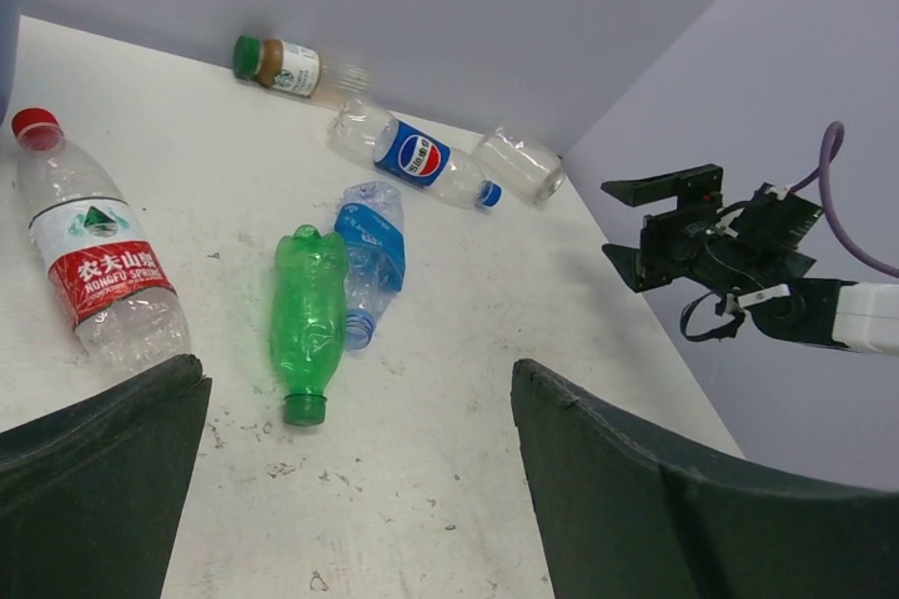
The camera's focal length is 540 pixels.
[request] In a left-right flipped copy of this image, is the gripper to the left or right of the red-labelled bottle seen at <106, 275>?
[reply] left
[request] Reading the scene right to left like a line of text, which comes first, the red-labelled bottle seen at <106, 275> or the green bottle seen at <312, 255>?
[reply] the green bottle
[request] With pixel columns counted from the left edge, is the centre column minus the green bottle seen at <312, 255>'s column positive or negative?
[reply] positive
